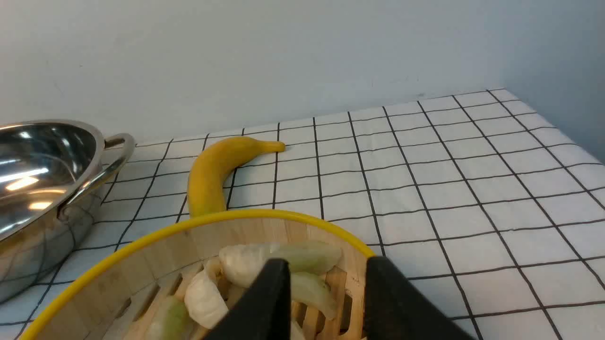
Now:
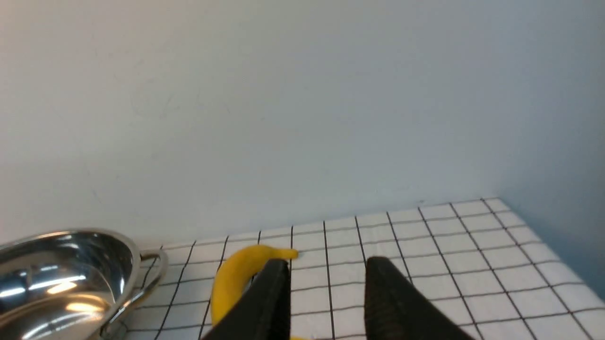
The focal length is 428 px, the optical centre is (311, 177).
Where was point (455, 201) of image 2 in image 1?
[458, 93]
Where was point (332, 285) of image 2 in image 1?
[322, 174]
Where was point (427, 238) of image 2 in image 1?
[427, 128]
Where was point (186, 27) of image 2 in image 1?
out of view
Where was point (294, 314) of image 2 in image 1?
[280, 202]
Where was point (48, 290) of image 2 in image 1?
[8, 186]
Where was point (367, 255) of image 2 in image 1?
[360, 146]
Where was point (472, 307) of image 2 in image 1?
[477, 189]
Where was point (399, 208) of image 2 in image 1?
[396, 102]
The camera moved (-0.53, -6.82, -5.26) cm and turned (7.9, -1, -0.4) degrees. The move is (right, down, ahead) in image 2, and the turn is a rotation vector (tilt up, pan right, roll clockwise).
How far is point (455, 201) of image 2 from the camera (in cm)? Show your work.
In image 1: (458, 93)
Lens distortion: small
With the camera's turn undone = (458, 93) rotated by (-7.9, 1, 0.4) degrees = (464, 154)
Parallax in y = 154 - 201 = -47 px
Pixels from centre = 154 - 177 = -23 px
Depth = (focal length · move down - pixels from centre · move ahead) / parallax = (428 · (-6.82) - (-23) · (-5.26)) / (-47) = (-2918.96 - 120.98) / (-47) = -3039.94 / (-47) = 64.7 cm
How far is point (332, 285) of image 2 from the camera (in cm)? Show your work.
In image 1: (322, 174)
Lens distortion: small
With the camera's turn undone = (322, 174) rotated by (-7.9, 1, 0.4) degrees = (329, 233)
Parallax in y = 233 - 285 = -52 px
Pixels from centre = 233 - 177 = 56 px
Depth = (focal length · move down - pixels from centre · move ahead) / parallax = (428 · (-6.82) - 56 · (-5.26)) / (-52) = (-2918.96 - (-294.56)) / (-52) = -2624.4 / (-52) = 50.5 cm
